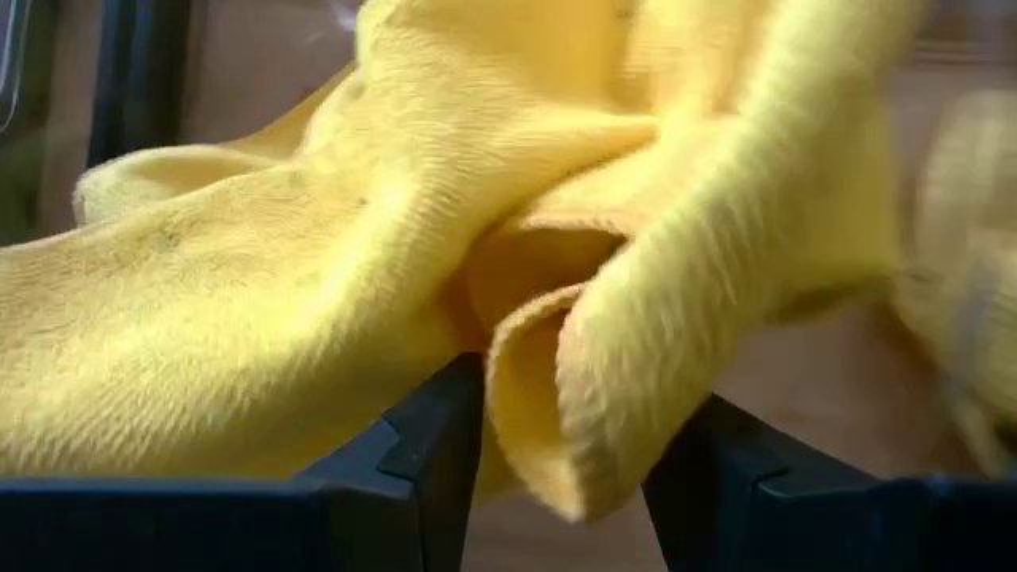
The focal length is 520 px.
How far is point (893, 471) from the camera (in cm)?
21.5
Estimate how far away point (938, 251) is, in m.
0.19
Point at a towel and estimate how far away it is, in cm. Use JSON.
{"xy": [955, 301], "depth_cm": 18.5}
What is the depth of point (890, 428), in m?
0.21
